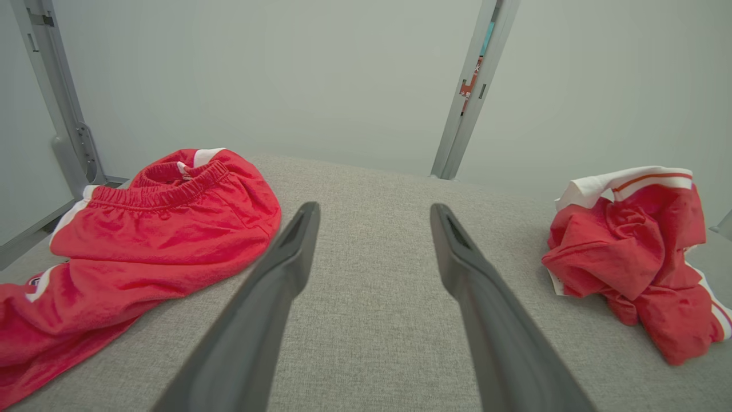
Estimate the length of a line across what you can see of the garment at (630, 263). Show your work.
True size: about 15.7 cm
Opposite edges: (605, 174), (652, 341)
Apparent size = sqrt((652 - 605)^2 + (341 - 174)^2) = 173 px
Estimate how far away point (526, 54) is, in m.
0.640
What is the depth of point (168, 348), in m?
0.182
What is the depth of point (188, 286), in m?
0.209
